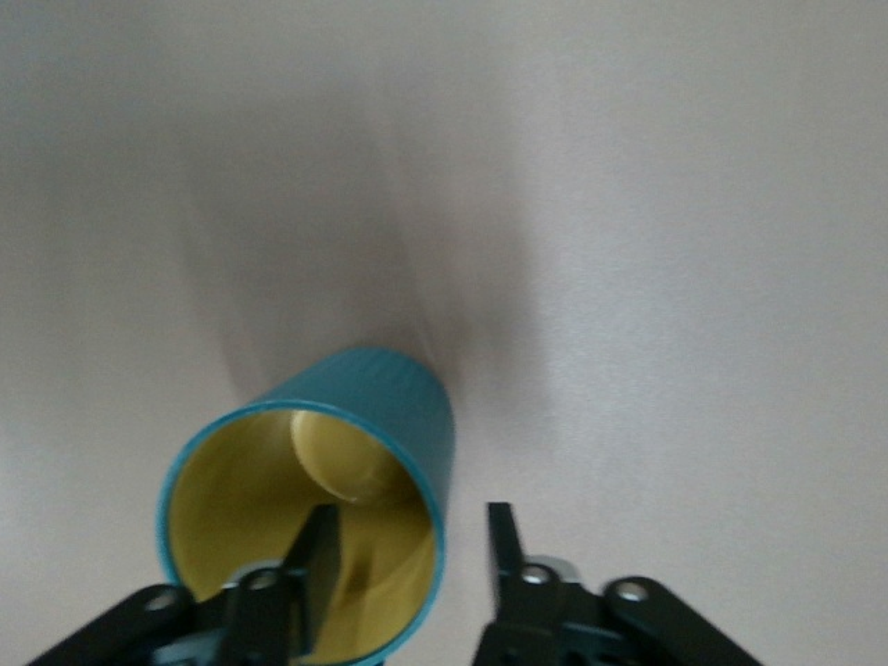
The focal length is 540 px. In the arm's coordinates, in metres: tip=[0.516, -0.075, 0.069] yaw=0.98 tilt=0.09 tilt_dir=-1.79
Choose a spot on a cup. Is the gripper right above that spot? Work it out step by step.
Cup: at (375, 415)
Going straight down, the gripper lands at: (435, 447)
Offset right in the picture ~ -0.007 m
Offset up in the picture ~ 0.041 m
Picture right, in the arm's axes = (cos(yaw), sin(yaw)) = (cos(0.98), sin(0.98)) = (0.557, 0.830)
Picture up, in the arm's axes = (-sin(yaw), cos(yaw)) = (-0.830, 0.557)
Move = offset right * picture right + offset up * picture up = -0.007 * (0.557, 0.830) + 0.041 * (-0.830, 0.557) = (-0.038, 0.017) m
Target = tip + move = (0.516, -0.075) + (-0.038, 0.017) = (0.478, -0.058) m
Length of the move = sqrt((-0.038)**2 + 0.017**2) = 0.042 m
Lined up (within 0.02 m)? 0.042 >= 0.02, so no
